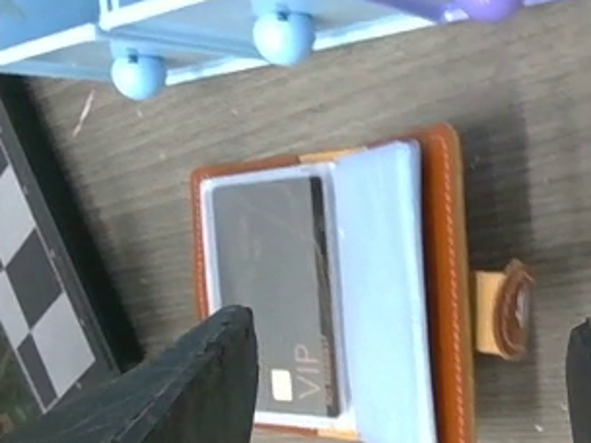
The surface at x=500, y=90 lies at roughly 26 cm from the camera.
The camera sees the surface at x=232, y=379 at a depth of 13 cm.
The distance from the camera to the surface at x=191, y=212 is 35 cm.
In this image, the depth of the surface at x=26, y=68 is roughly 32 cm.
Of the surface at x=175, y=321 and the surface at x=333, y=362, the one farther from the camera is the surface at x=175, y=321.
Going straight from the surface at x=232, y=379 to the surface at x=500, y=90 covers 16 cm.
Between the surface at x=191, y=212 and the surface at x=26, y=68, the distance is 8 cm.
